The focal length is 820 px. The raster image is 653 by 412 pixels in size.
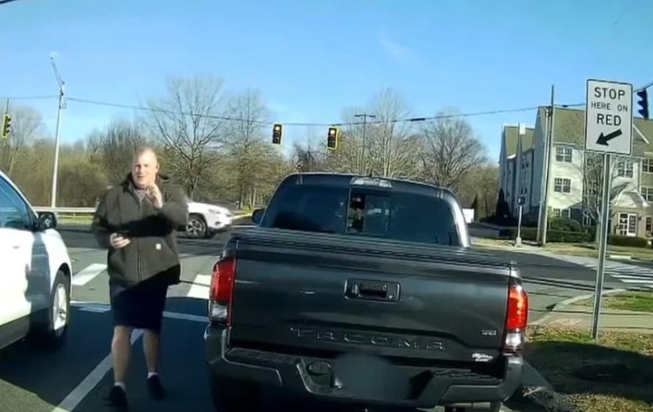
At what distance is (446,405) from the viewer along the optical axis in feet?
16.7

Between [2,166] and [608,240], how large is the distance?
42.2 m

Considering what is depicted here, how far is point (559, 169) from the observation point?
2777 inches

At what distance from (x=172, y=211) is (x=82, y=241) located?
782 inches

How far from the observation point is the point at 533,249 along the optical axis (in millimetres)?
43803

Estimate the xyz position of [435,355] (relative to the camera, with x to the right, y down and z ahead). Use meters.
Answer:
(0.67, 0.92, 5.04)

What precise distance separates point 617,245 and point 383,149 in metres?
19.5

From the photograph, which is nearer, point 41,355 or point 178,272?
point 178,272

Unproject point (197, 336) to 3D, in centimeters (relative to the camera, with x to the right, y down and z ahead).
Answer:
(-152, 155, 974)

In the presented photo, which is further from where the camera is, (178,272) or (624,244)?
(624,244)

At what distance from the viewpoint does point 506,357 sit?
5060 mm

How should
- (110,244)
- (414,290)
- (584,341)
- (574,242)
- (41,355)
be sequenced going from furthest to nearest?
(574,242)
(584,341)
(41,355)
(110,244)
(414,290)

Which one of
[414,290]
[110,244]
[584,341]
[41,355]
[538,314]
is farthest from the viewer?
[538,314]

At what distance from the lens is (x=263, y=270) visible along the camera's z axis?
499 centimetres

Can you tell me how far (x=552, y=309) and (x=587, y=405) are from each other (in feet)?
26.1

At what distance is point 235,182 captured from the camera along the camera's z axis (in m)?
64.2

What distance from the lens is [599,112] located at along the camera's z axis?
10.5 meters

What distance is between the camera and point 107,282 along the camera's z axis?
1474 cm

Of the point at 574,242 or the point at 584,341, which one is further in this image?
the point at 574,242

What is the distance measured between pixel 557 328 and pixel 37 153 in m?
54.6

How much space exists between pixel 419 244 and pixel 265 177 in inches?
2416

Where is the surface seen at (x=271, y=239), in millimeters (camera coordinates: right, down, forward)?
(-351, 214, 5247)

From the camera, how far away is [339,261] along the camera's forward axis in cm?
499
